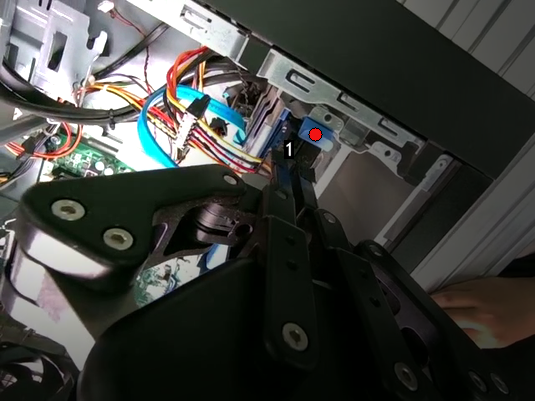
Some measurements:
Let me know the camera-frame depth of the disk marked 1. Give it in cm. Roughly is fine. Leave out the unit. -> 15
